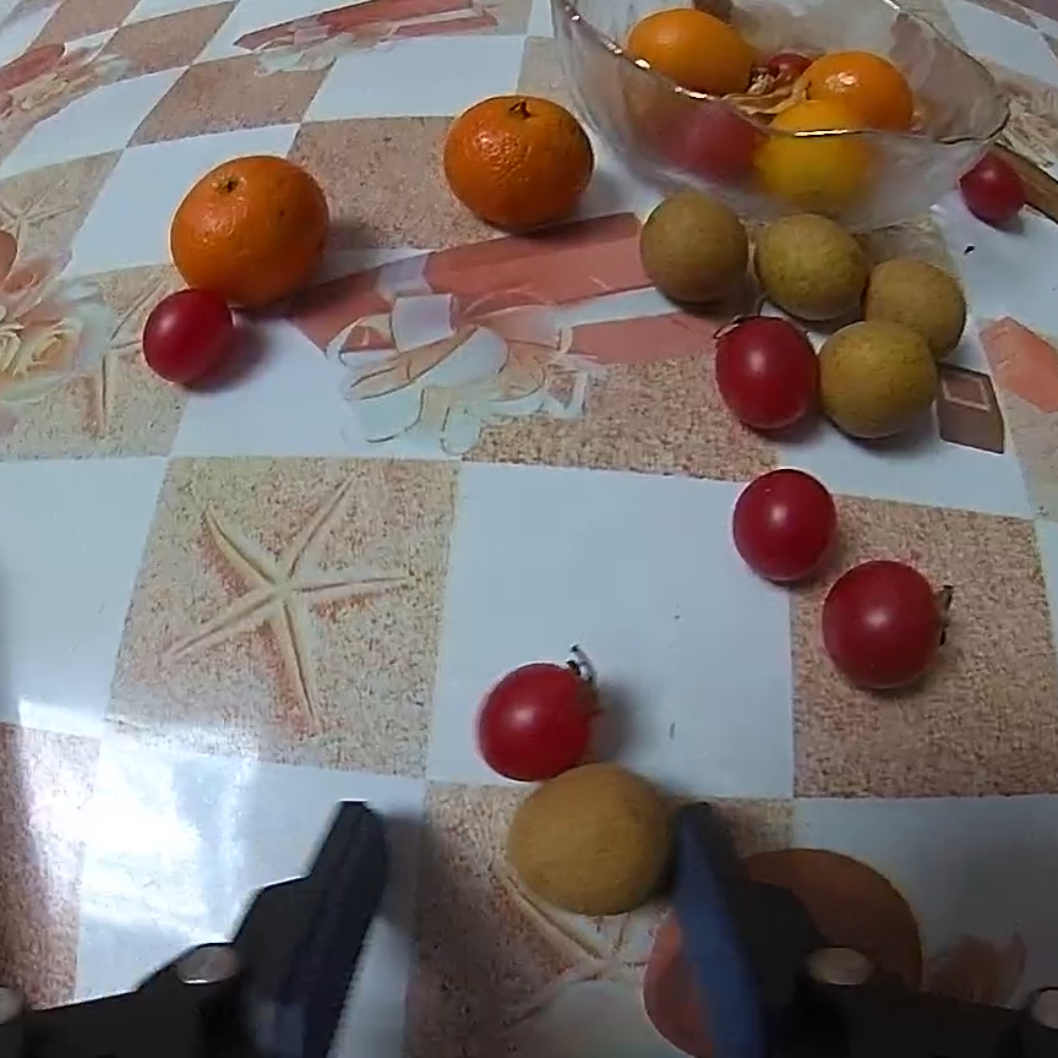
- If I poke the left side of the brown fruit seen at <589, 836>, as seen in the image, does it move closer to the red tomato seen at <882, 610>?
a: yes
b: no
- a
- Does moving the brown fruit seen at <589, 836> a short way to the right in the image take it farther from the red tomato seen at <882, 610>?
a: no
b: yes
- a
